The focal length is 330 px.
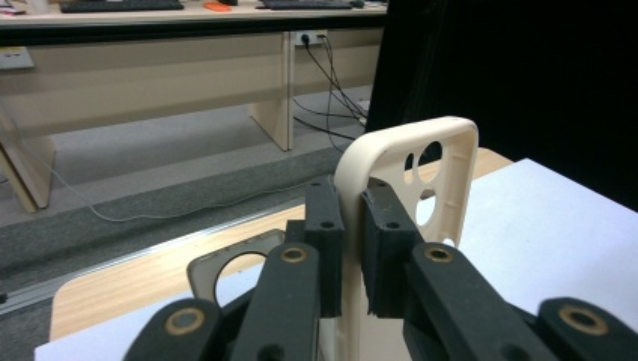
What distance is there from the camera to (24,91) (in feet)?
4.019

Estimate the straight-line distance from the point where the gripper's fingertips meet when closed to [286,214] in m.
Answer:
0.412

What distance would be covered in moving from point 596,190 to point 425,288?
1.327 meters

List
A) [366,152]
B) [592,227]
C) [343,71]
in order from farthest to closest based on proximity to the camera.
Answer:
[343,71]
[592,227]
[366,152]

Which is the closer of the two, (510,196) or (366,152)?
(366,152)

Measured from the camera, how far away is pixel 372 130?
170.5 centimetres

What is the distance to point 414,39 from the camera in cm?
138.6

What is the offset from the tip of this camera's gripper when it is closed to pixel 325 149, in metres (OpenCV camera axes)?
(0.034, -0.198, 1.874)

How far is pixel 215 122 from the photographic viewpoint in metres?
2.214

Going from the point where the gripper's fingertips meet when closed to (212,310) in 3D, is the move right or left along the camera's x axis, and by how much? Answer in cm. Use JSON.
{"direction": "left", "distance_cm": 2.8}

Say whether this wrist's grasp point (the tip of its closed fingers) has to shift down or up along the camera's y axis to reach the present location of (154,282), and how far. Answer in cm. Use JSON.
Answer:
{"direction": "down", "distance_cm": 11.7}

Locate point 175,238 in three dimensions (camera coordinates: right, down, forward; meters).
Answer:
(-0.593, 0.237, 1.348)

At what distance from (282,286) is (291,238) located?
26 mm

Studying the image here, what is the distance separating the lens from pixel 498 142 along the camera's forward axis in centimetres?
129.5

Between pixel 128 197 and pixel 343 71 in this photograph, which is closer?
pixel 128 197

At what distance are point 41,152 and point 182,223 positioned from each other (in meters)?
0.835

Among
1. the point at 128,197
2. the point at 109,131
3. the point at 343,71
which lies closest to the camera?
the point at 128,197

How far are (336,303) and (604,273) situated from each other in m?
0.504

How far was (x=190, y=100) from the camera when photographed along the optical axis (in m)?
1.532

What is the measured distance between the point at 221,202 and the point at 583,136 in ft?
4.676

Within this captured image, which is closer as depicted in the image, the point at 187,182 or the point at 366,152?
the point at 366,152

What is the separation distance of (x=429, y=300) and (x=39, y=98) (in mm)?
1666

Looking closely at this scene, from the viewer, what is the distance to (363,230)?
96mm

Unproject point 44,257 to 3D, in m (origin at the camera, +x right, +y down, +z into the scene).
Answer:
(-1.048, 0.294, 1.237)

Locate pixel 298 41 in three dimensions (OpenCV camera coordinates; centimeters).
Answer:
(-9.6, -67.1, 156.5)

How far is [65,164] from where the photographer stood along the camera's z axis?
5.657 ft

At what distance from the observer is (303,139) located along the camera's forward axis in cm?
207.6
